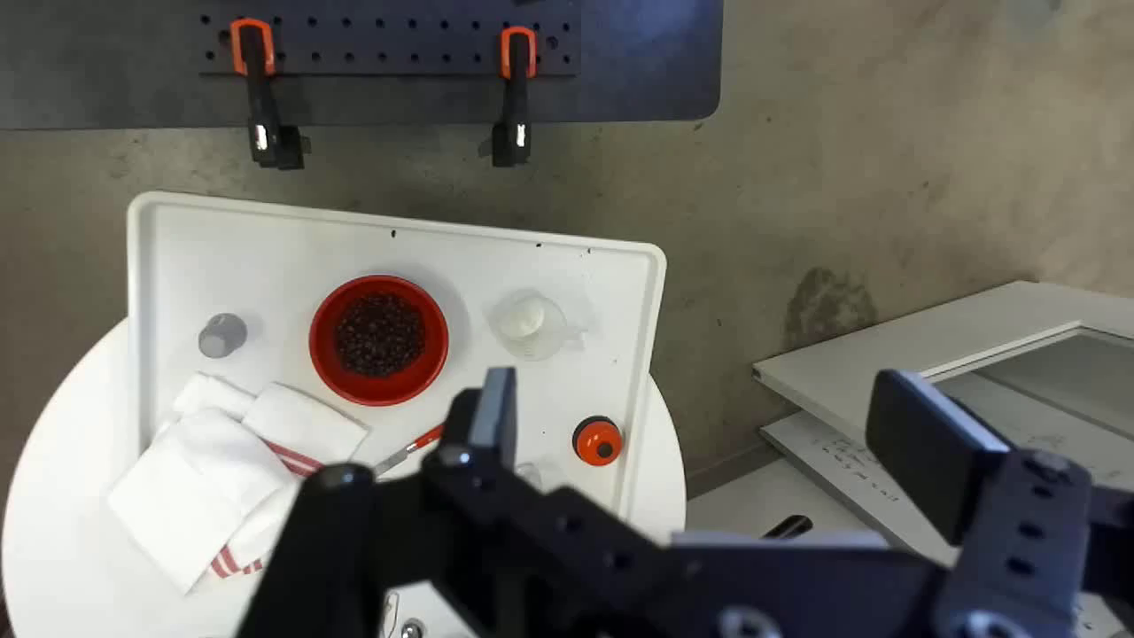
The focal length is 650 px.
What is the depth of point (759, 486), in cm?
158.3
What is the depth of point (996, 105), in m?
1.815
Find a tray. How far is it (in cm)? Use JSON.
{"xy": [399, 222], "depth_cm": 81.4}
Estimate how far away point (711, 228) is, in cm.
168.5
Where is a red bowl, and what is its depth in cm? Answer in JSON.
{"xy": [380, 391], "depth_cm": 83.2}
